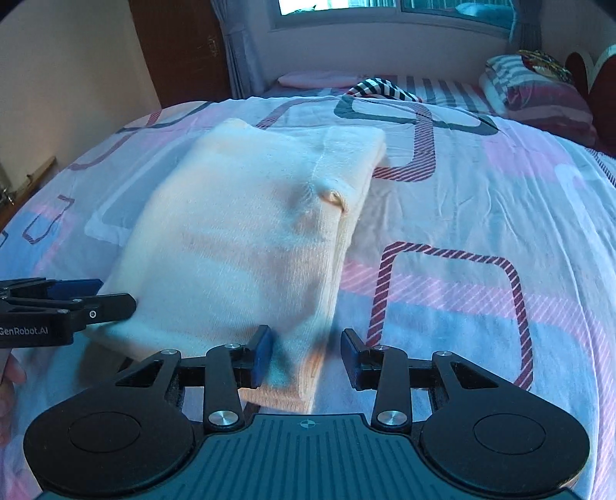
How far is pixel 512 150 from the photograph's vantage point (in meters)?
0.27

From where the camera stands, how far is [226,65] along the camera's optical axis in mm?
1632

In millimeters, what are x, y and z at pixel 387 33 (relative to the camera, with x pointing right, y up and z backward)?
(476, 1422, -1268)

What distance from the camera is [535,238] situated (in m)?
0.18

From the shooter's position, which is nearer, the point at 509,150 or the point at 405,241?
the point at 405,241

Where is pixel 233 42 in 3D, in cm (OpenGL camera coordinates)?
(-50.1, 149.2, -142.5)

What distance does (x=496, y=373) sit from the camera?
0.13m

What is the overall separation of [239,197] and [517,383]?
22.3 cm

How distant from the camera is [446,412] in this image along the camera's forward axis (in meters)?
0.06

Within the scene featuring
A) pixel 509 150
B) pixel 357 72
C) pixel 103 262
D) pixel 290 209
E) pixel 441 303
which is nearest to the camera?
pixel 441 303

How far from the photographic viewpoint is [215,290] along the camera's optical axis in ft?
0.55

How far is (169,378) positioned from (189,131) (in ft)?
1.53

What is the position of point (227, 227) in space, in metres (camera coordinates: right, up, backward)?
(-0.057, 0.027, -0.192)

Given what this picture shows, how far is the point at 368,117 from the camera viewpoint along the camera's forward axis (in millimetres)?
361

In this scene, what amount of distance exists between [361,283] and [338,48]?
1.88 m

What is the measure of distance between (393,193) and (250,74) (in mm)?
1895

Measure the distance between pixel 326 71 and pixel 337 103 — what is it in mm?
1429

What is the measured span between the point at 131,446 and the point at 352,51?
198.9 centimetres

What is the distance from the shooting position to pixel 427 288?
0.551 ft

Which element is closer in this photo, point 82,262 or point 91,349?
point 91,349

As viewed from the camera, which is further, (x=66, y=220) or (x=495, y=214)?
(x=66, y=220)

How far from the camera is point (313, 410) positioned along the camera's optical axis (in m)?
0.13

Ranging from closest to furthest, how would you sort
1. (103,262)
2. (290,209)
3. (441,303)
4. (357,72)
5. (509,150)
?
(441,303), (290,209), (103,262), (509,150), (357,72)
